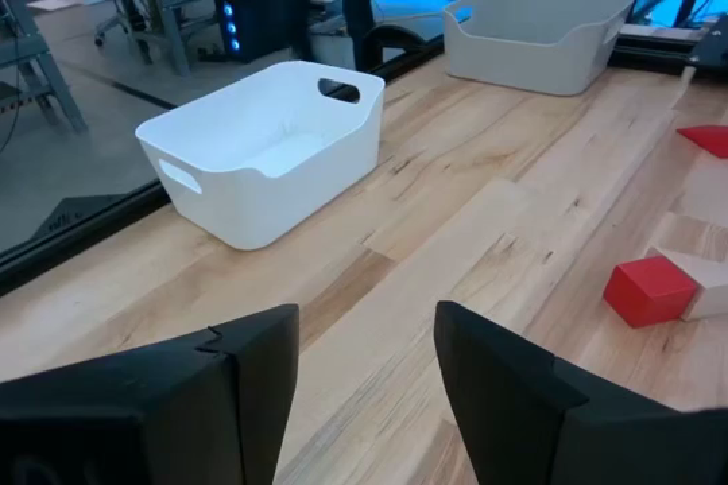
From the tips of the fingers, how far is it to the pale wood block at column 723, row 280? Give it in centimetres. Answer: 26.4 centimetres
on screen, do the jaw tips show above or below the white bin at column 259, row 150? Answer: below
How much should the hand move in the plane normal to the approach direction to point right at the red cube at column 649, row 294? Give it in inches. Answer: 7.0 inches to the right, 2.2 inches down
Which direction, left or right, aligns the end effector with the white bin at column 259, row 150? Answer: left
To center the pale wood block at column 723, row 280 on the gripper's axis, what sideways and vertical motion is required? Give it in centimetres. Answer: 22.1 centimetres to the right, 4.9 centimetres down
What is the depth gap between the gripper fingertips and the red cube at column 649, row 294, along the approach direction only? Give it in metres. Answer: 0.131 metres
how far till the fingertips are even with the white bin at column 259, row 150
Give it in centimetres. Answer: 39.2 centimetres
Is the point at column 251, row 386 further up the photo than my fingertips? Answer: no
